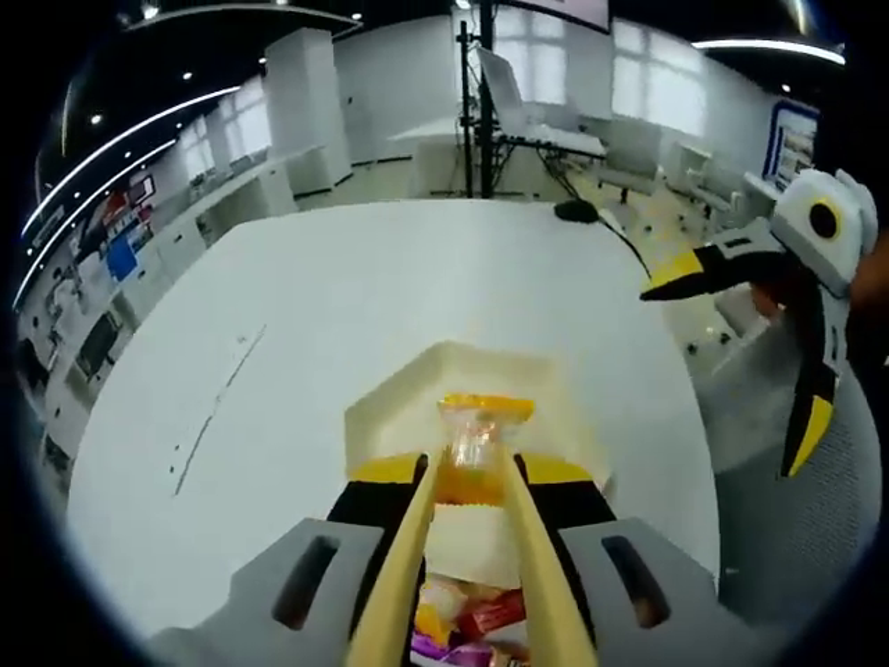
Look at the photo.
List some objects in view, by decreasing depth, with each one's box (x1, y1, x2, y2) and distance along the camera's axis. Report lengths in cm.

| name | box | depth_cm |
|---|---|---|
| white office chair | [663, 140, 711, 196] | 256.0 |
| white office chair | [595, 115, 661, 204] | 197.3 |
| white monitor | [478, 49, 528, 136] | 59.3 |
| beige hexagonal tray | [344, 342, 611, 491] | 25.9 |

